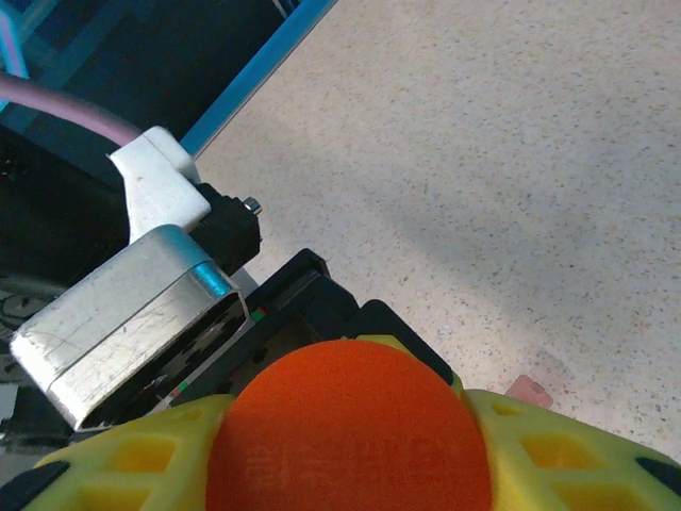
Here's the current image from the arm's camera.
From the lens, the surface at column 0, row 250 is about 5 inches away.
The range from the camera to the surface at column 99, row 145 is 24 inches.
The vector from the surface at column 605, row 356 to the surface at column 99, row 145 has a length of 27 inches.
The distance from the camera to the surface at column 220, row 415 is 3 inches.
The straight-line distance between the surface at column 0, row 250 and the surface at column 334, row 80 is 20 inches.
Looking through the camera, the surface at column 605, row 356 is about 13 inches away.
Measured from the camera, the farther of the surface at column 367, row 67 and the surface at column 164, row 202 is the surface at column 367, row 67.
